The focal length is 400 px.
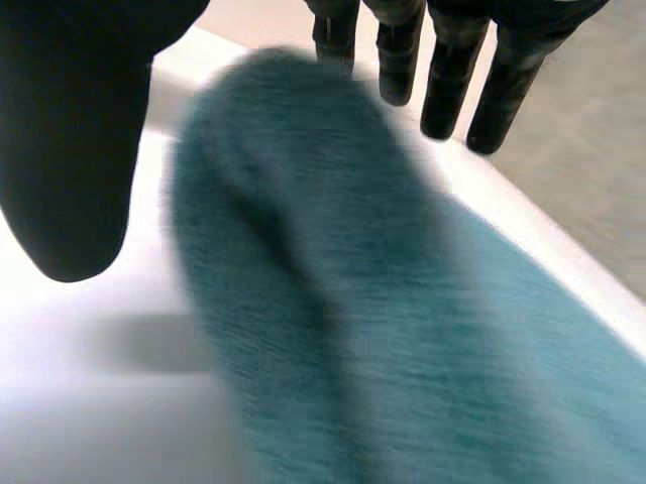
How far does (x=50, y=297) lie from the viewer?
181 millimetres

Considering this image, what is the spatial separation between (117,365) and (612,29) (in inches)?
32.17

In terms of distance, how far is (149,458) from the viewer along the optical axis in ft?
0.49

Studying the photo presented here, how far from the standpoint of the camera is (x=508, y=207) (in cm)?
57.0

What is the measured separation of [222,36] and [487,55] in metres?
0.44

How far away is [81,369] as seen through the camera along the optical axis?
0.536ft

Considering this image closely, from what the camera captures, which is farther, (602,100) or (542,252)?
(602,100)

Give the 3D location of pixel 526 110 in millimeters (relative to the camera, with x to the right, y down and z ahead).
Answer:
(382, -237, 728)

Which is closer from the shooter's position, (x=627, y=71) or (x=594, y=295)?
(x=594, y=295)

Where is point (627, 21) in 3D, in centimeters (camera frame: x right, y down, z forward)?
(47.8, -33.8, 61.4)

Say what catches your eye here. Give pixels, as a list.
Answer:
- teal towel (333, 303)

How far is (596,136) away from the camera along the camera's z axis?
0.63 metres

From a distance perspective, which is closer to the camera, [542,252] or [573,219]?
[542,252]

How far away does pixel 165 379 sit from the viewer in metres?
0.17

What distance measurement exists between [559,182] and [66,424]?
0.74 meters

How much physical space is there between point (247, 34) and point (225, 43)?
0.07 meters

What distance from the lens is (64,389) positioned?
0.15 m

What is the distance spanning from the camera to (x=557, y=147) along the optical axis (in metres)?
0.67
